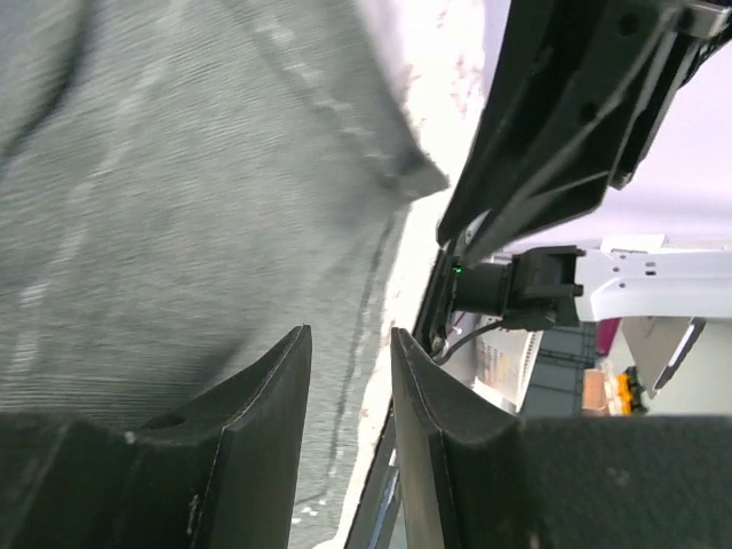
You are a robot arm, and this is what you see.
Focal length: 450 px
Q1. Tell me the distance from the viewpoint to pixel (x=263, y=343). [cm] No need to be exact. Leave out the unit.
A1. 19

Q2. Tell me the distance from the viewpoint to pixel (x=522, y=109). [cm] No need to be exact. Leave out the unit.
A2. 20

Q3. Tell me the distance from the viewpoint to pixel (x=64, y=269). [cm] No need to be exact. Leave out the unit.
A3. 10

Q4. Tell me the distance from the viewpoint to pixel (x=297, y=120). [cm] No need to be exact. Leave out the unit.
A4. 19

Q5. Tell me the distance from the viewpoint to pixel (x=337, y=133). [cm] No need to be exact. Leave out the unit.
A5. 21

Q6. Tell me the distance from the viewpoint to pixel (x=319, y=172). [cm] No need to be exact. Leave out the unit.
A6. 21

